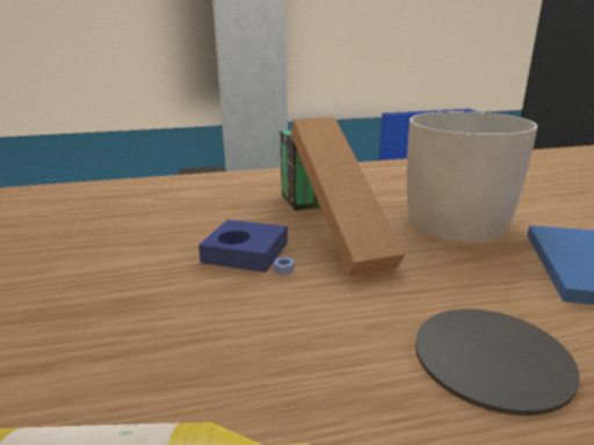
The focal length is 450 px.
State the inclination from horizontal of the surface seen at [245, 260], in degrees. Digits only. 90
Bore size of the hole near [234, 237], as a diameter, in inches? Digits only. 1.2
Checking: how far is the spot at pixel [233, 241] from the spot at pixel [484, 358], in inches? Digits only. 9.4
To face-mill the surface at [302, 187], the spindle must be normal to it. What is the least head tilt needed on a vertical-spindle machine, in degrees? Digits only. 90
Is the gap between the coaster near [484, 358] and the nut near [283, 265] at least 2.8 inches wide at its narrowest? Yes
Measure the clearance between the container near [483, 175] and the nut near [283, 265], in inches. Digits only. 5.8
